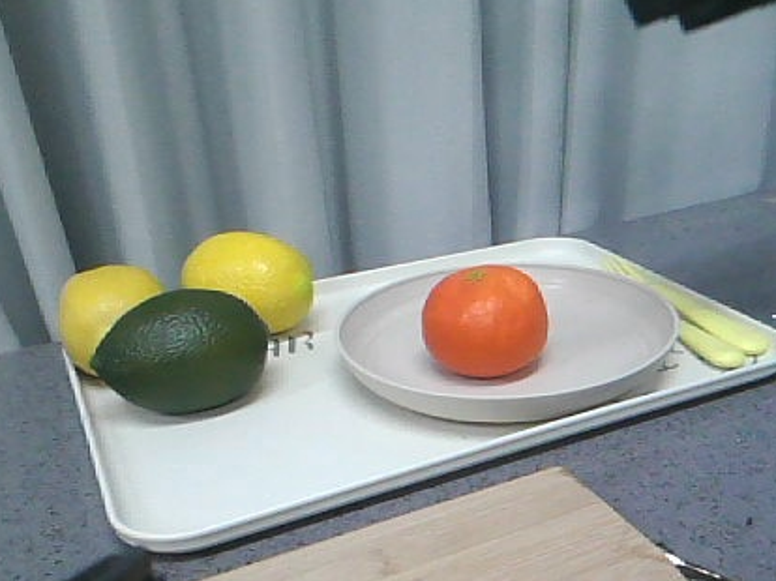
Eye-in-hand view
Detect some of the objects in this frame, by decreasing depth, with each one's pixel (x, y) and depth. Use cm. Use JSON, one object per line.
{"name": "light gray plate", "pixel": [608, 332], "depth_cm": 57.2}
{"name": "yellow lemon", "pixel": [267, 272], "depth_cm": 53.5}
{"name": "yellow lemon", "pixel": [92, 300], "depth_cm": 49.5}
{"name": "orange fruit", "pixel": [484, 321], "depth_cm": 48.2}
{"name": "dark green avocado", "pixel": [182, 351], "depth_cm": 45.4}

